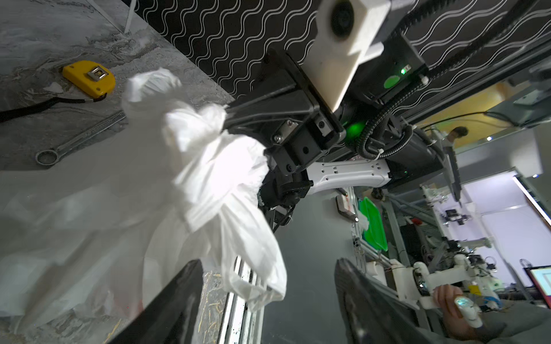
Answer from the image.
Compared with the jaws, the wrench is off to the left.
